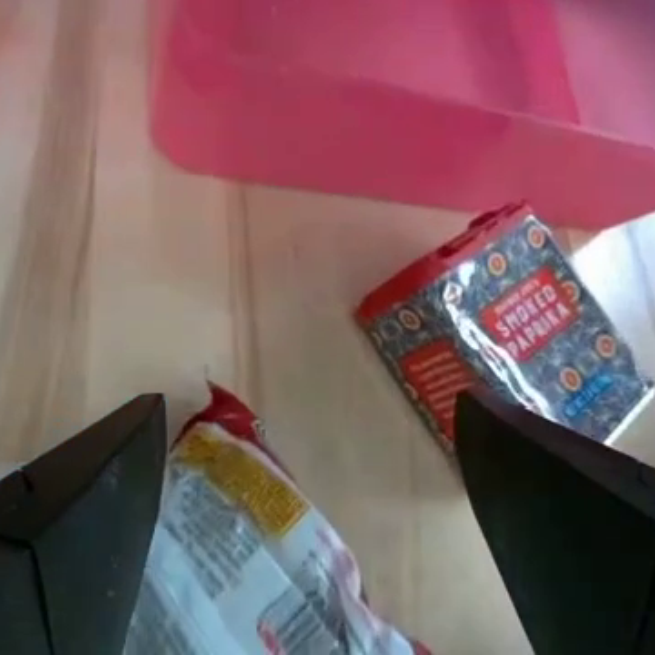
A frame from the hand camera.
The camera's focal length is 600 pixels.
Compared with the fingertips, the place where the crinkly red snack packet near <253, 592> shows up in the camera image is lower.
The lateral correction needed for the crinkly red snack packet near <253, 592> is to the left.
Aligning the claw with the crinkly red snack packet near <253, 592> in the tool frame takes 0.01 meters to the left and 0.05 meters down.
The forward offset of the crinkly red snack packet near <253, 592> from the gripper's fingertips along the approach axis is 0.01 meters.
